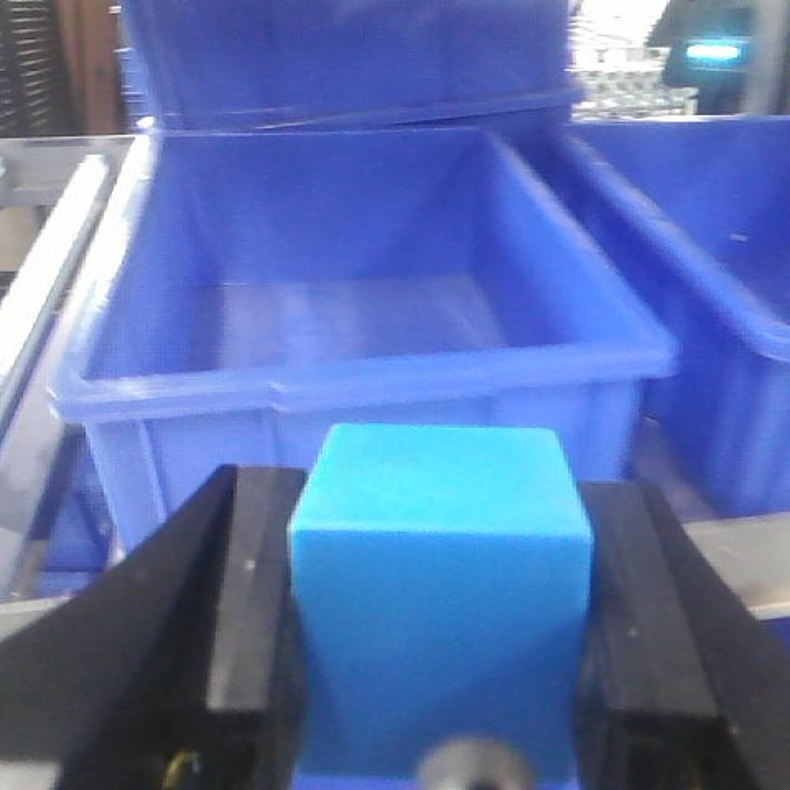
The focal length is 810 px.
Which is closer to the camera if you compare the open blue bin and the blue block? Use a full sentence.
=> Depth-wise, of the open blue bin and the blue block, the nearer is the blue block.
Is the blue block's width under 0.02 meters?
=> No
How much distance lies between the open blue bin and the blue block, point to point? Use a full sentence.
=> The vector from the open blue bin to the blue block has a length of 0.736 meters.
